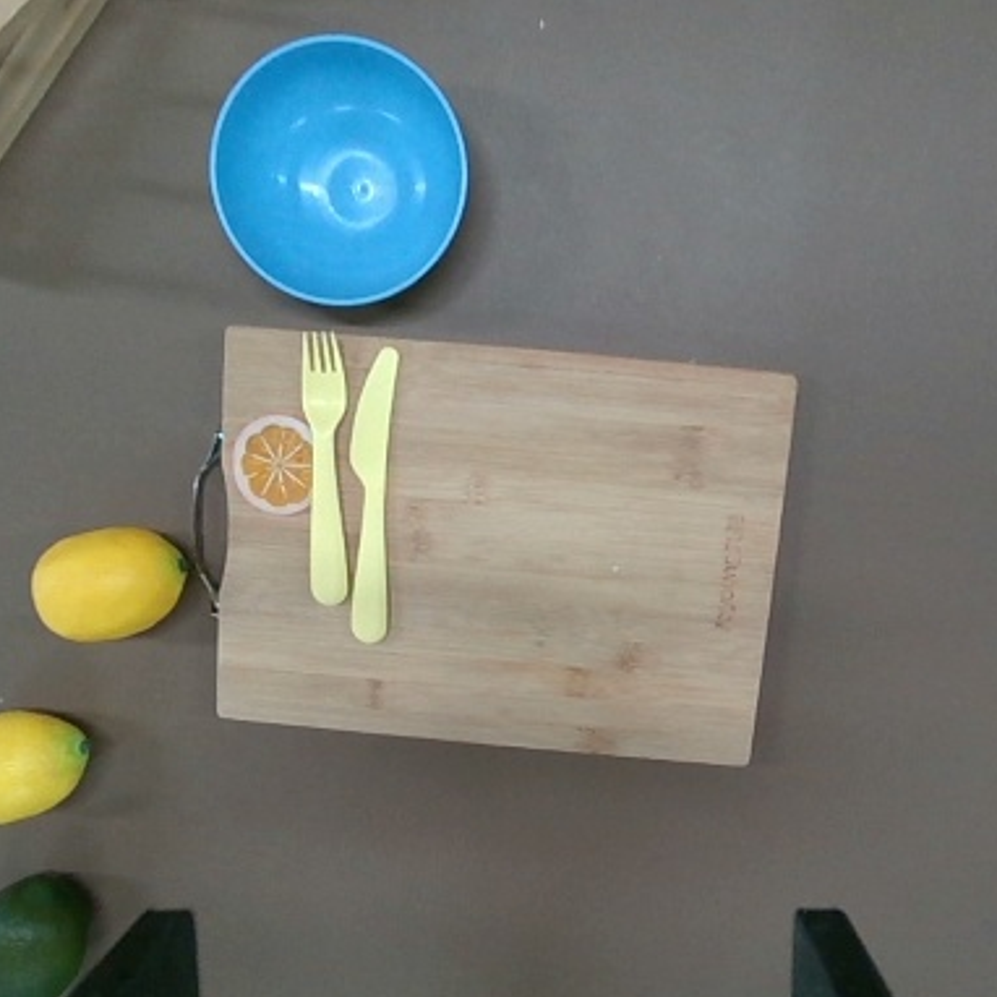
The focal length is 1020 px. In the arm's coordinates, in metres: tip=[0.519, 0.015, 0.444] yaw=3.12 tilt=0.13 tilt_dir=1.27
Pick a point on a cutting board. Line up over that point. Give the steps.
Cutting board: at (585, 499)
Going straight down, the gripper lands at: (571, 495)
Error right in the picture ~ 0.008 m
Error up in the picture ~ -0.003 m
Picture right, in the arm's axes = (cos(yaw), sin(yaw)) = (cos(3.12), sin(3.12)) = (-1.000, 0.022)
Picture up, in the arm's axes = (-sin(yaw), cos(yaw)) = (-0.022, -1.000)
Move = error right * picture right + error up * picture up = 0.008 * (-1.000, 0.022) + (-0.003) * (-0.022, -1.000) = (-0.008, 0.003) m
Goal = tip + move = (0.519, 0.015) + (-0.008, 0.003) = (0.511, 0.018) m
Distance to move = sqrt((-0.008)**2 + 0.003**2) = 0.009 m
Lined up before moving (within 0.02 m)? 0.009 < 0.02, so yes
